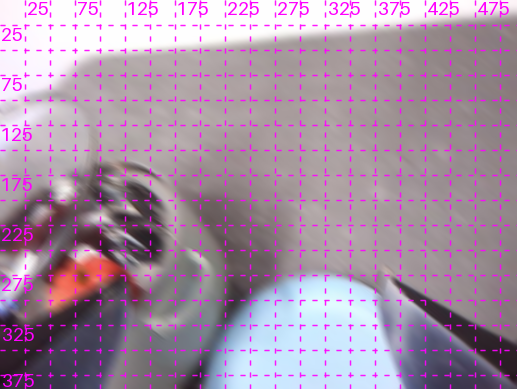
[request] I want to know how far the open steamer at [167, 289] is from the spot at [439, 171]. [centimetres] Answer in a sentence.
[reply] I get 32.9 centimeters.
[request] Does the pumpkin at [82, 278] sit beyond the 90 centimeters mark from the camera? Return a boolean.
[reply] False
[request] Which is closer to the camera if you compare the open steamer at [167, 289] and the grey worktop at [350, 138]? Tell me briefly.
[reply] the open steamer
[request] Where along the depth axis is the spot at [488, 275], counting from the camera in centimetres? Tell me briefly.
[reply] Maybe 39.5 centimeters.
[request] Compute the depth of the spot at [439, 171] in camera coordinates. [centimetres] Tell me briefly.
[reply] Close to 48.7 centimeters.
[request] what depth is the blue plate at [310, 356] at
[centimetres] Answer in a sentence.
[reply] The blue plate at [310, 356] sits about 40.0 centimeters away.
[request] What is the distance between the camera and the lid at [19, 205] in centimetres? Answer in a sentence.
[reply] I'd estimate 46.0 centimeters.
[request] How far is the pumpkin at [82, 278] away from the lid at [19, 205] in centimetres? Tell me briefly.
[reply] 12.1 centimeters or so.
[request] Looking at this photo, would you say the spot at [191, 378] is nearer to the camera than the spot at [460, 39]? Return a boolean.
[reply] True
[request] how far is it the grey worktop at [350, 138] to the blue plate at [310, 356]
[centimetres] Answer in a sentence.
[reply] I'd say 29.2 centimeters.
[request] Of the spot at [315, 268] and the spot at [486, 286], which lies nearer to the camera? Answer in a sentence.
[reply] The spot at [486, 286] is in front.
